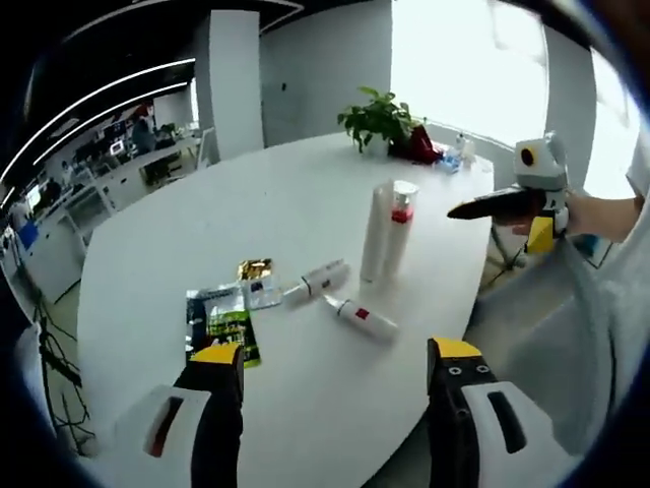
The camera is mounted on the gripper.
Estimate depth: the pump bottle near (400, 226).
I'd say 29.5 centimeters.
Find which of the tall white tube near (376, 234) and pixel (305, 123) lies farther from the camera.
I'd go with pixel (305, 123).
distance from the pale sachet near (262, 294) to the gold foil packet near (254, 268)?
Around 6.5 centimeters.
